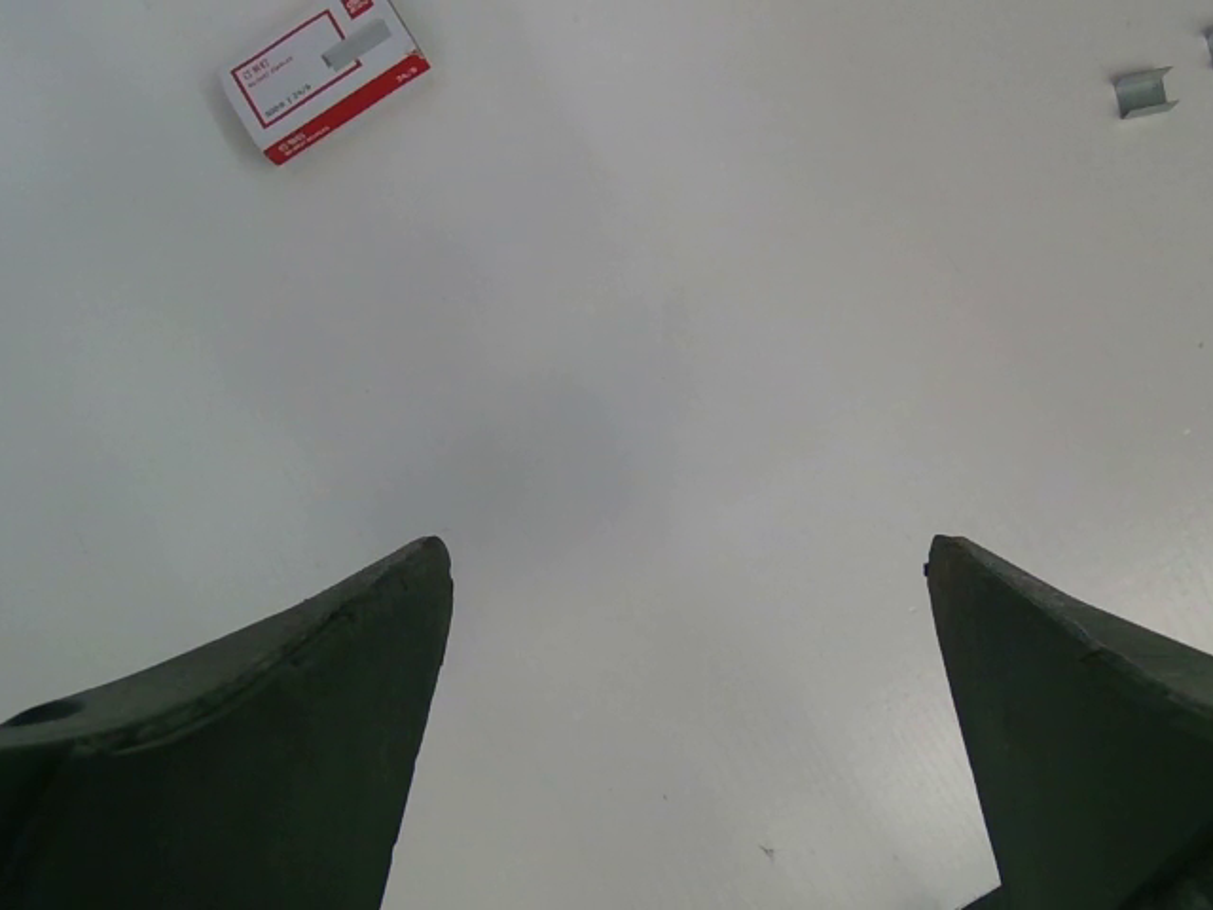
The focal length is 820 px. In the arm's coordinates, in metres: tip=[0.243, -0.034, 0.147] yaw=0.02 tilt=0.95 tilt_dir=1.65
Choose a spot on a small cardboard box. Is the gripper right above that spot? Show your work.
Small cardboard box: at (311, 76)
Spot straight below the gripper: (728, 534)
Error right in the image ≈ -0.148 m
Error up in the image ≈ 0.166 m
Image right, in the arm's axes = (cos(yaw), sin(yaw)) = (cos(0.02), sin(0.02)) = (1.000, 0.020)
Image up, in the arm's axes = (-sin(yaw), cos(yaw)) = (-0.020, 1.000)
Move = error right * image right + error up * image up = -0.148 * (1.000, 0.020) + 0.166 * (-0.020, 1.000) = (-0.151, 0.163) m
Goal = tip + move = (0.243, -0.034) + (-0.151, 0.163) = (0.092, 0.129) m
Length of the move = sqrt((-0.151)^2 + 0.163^2) = 0.222 m
Lined up (within 0.02 m)? 0.222 >= 0.02, so no
